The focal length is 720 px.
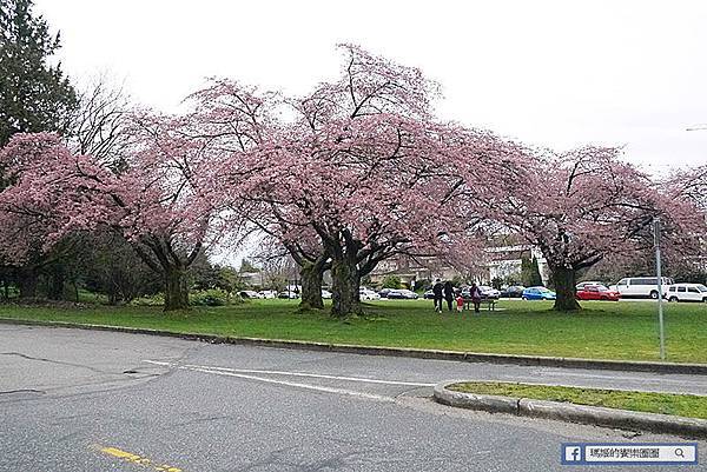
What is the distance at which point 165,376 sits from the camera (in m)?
11.8

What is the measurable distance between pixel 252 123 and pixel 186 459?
23.7 meters

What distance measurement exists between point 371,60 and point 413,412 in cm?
1916

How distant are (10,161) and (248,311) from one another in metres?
12.9

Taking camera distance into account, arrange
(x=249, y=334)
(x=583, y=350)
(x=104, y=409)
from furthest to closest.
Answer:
(x=249, y=334)
(x=583, y=350)
(x=104, y=409)

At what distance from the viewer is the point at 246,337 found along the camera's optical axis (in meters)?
18.3

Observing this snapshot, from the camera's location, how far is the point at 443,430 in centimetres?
759

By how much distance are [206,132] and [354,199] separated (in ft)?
32.3

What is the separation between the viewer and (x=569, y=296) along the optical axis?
119ft

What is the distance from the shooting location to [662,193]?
33344mm

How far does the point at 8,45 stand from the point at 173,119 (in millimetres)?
12137

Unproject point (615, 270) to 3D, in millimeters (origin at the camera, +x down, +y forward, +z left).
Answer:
(2138, 45188, -16405)

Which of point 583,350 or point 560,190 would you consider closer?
point 583,350

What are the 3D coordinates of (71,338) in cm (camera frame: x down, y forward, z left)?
(268, 1888, 738)

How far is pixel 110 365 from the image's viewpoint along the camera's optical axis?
13117mm

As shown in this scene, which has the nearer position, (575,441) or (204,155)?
(575,441)

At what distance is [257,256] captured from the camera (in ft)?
137

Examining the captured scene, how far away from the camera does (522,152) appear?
27766 millimetres

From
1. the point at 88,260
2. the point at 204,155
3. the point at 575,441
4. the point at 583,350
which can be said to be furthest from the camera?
the point at 88,260

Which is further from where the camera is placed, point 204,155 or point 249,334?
point 204,155

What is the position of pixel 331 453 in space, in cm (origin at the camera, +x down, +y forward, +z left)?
(196, 649, 20)

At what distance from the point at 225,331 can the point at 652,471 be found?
15703 millimetres

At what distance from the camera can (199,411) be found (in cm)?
854
